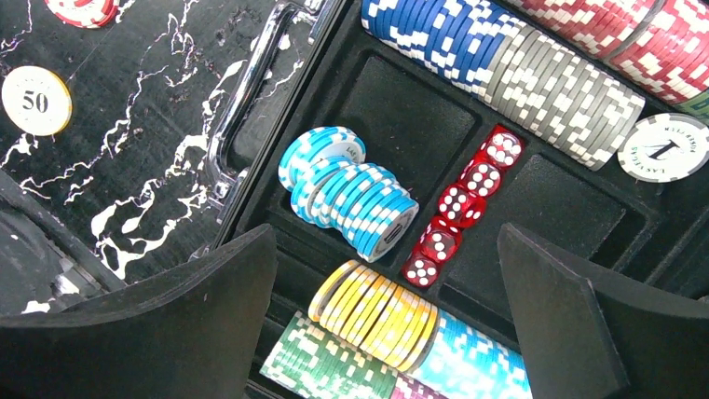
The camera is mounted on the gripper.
The white disc at <34, 93> lies at roughly 23.6 centimeters from the camera.
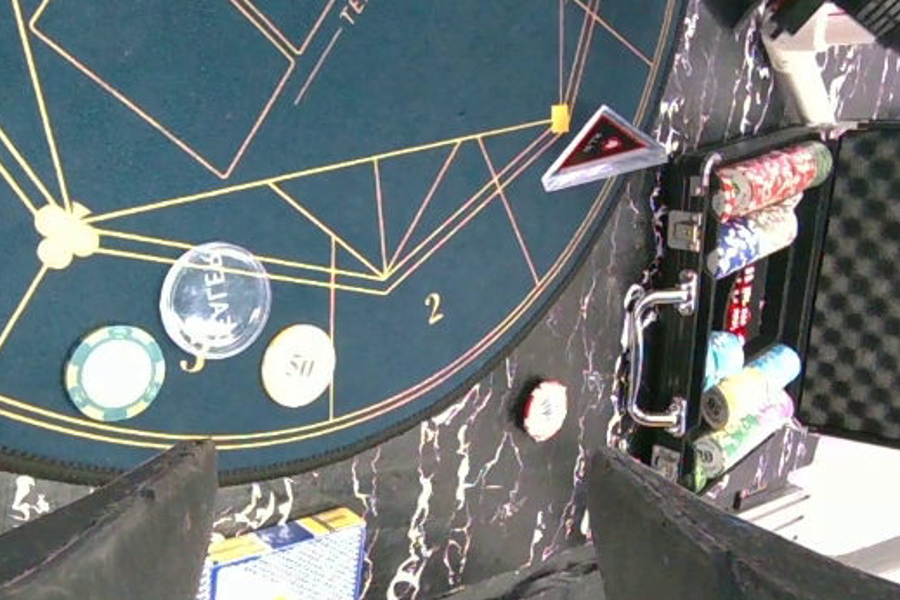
The green-edged chip lies at roughly 29.8 centimeters from the camera.
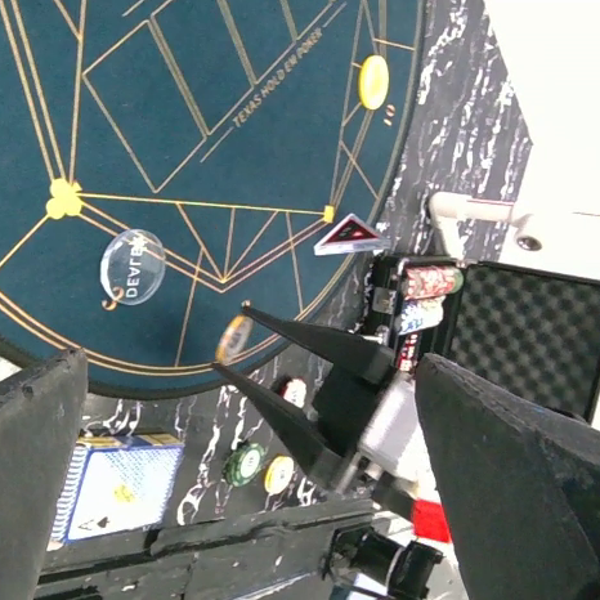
The triangular marker lies at roughly 54.4 centimeters from the camera.
